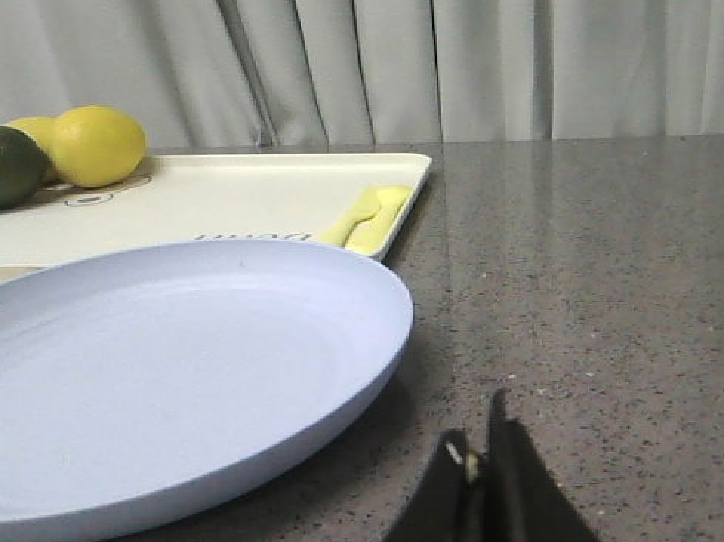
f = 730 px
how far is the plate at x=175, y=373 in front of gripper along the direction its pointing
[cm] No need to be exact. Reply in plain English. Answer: For the fingertips to be even with the plate at x=175, y=373, the arm must advance 20cm.
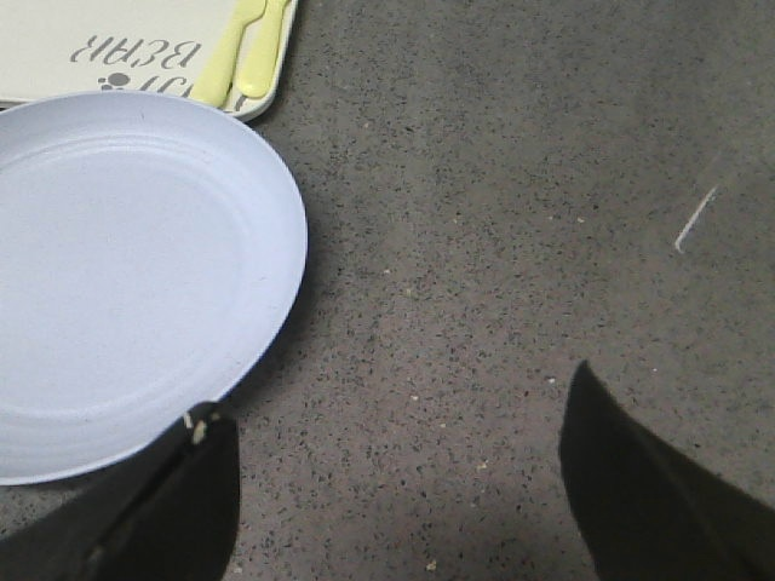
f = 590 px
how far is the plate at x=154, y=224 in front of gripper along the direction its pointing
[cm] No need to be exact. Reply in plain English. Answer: For the fingertips to be even with the plate at x=154, y=224, the arm must advance 23cm.
